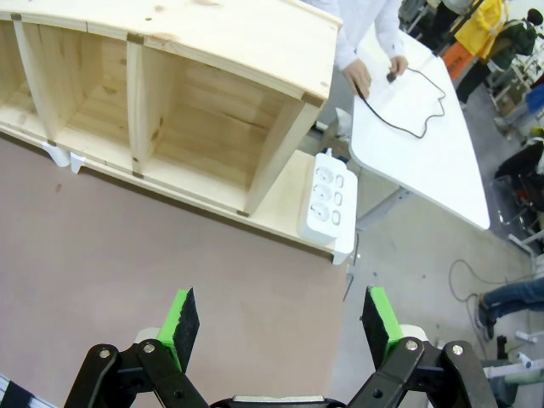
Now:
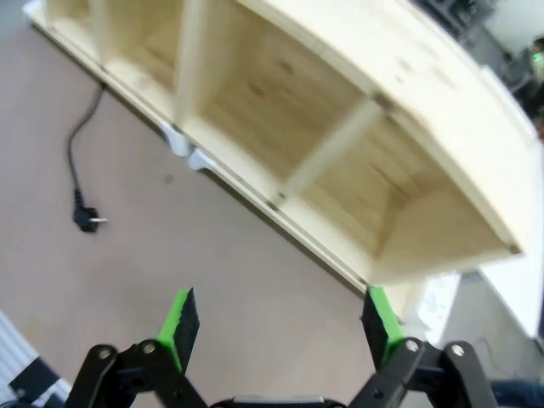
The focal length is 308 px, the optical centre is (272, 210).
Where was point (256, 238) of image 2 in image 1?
[140, 210]
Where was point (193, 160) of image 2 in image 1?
[73, 164]
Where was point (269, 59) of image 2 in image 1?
[109, 62]
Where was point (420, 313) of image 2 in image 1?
[310, 224]
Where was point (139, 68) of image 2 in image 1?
[17, 108]
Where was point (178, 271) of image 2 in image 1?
[82, 257]
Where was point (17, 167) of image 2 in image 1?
out of view
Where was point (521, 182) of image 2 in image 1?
[313, 50]
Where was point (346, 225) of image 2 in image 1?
[210, 170]
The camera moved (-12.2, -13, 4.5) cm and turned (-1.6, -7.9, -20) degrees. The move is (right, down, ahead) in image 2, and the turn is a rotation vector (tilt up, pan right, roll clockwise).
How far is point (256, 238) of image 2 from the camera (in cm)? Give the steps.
Same point in image 1: (140, 210)
Lens distortion: too large to triangulate
Depth by eye ≈ 50.0 cm
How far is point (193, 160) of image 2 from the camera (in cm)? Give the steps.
Same point in image 1: (73, 164)
Lens distortion: too large to triangulate
Depth by eye ≈ 48.3 cm
